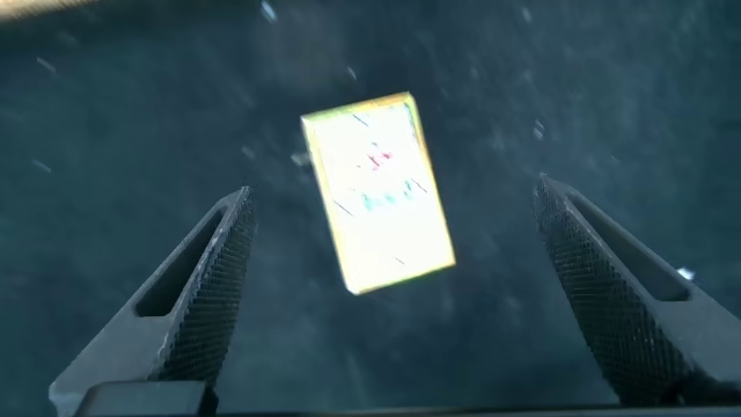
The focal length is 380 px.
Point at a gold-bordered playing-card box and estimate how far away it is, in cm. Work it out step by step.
Pixel: (364, 134)
Edges: (356, 104), (403, 281)
Size in pixels = sqrt((403 - 356)^2 + (281 - 104)^2) = 183 px
True size ≈ 9.9 cm
Depth = focal length * true size / size in pixels = 380 * 9.9 / 183 = 20.6 cm
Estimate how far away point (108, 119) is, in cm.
19.4
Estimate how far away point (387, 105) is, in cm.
20.2
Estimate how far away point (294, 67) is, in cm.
21.0
